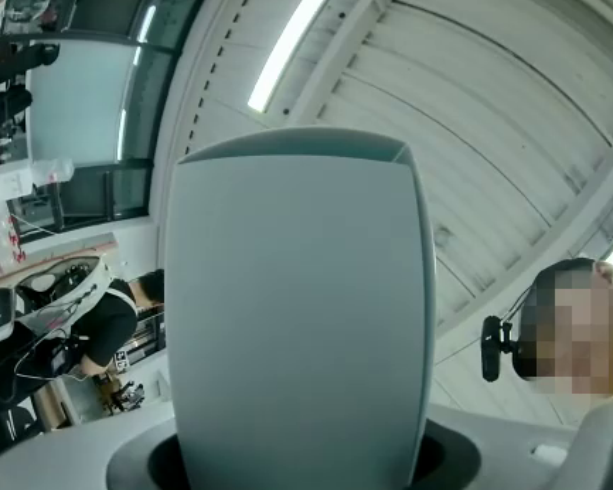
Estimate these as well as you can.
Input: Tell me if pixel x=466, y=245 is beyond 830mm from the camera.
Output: Yes
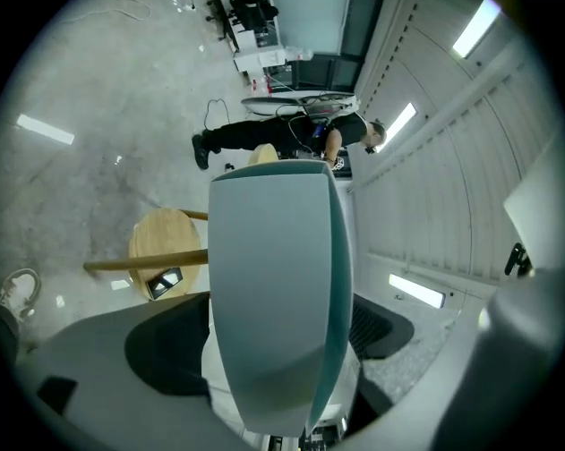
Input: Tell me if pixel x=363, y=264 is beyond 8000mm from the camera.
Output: No
